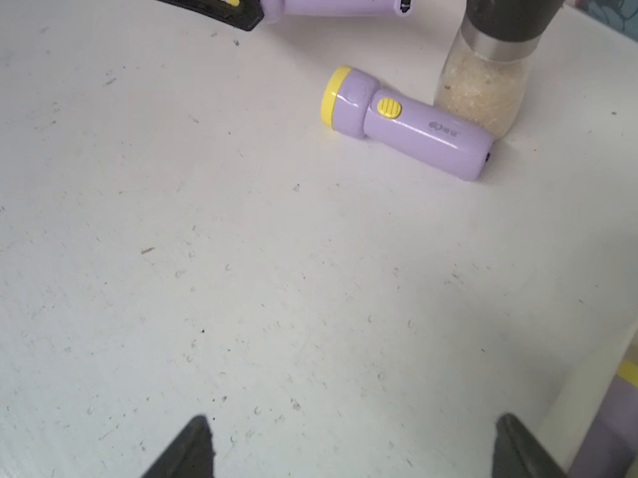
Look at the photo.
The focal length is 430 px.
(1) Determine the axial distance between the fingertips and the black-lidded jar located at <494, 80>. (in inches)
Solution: 8.8 inches
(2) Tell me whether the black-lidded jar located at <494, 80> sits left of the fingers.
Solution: no
